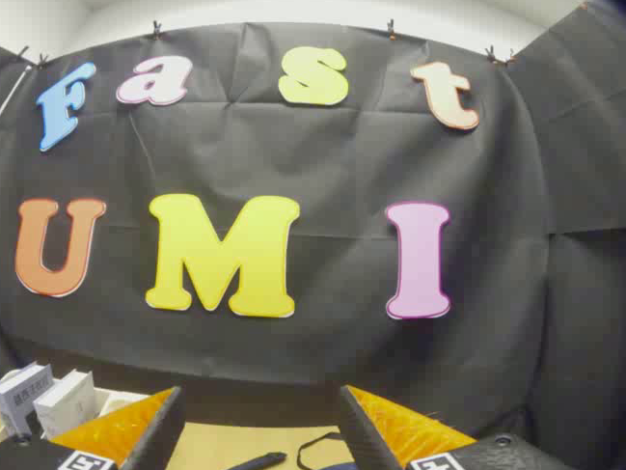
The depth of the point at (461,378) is 69.2 cm.
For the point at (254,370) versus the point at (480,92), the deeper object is the point at (480,92).
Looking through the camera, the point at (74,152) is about 67.8 cm away.
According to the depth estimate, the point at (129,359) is 62.6 cm from the camera.
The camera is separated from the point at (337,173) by 73.7 cm.
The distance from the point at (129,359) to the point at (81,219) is 43.2 cm.
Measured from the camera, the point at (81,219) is 66.1 cm away.
